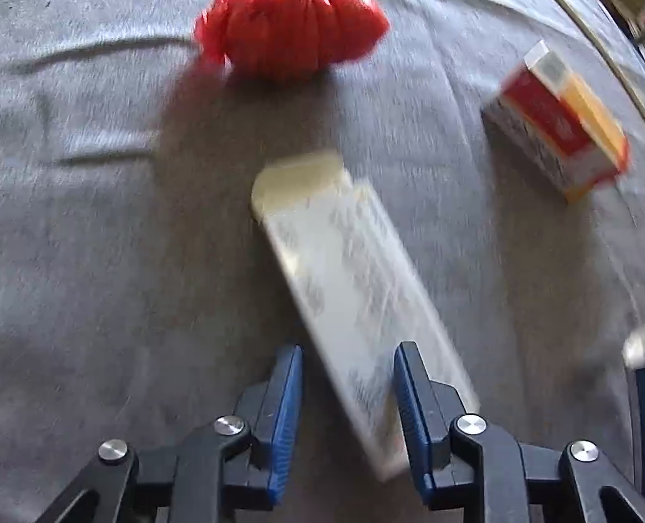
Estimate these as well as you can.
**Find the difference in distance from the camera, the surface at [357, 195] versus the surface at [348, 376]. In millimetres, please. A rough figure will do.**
Roughly 24mm.

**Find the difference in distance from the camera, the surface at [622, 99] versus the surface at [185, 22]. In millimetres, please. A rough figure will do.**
Roughly 109mm.

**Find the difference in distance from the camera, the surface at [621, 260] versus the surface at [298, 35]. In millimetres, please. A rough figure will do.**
Roughly 59mm.

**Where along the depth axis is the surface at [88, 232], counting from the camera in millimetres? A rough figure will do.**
Roughly 128mm.

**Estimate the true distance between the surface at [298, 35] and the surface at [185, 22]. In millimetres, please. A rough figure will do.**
Roughly 77mm.

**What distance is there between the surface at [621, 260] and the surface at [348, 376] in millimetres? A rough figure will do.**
Roughly 210mm.

